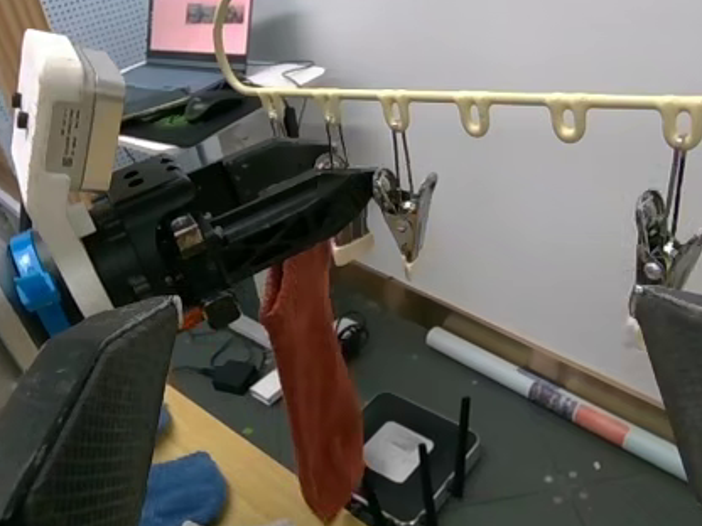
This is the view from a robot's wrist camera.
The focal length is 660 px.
Need depth of the spot at pixel (135, 483) from the camera.
85mm
Please determine how far apart the spot at pixel (135, 483) and the spot at pixel (302, 209) are.
172mm
Camera-wise, the spot at pixel (85, 388) or the spot at pixel (225, 108), which is closer?
The spot at pixel (85, 388)
depth of the spot at pixel (301, 311)
307mm
what depth is the spot at pixel (436, 499) at
1095mm
How far is the spot at pixel (454, 513) from me, looking through this camera?
1134mm
